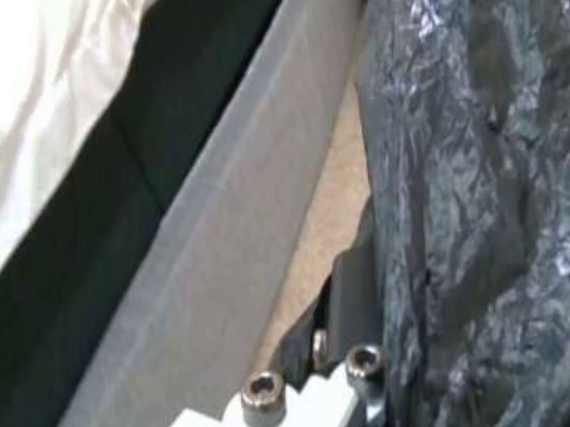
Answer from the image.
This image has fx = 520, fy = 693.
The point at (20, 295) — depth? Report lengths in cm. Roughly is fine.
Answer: 42 centimetres.
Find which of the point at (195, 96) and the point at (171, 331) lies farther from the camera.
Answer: The point at (195, 96).
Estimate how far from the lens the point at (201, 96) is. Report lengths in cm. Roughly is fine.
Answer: 65 centimetres.
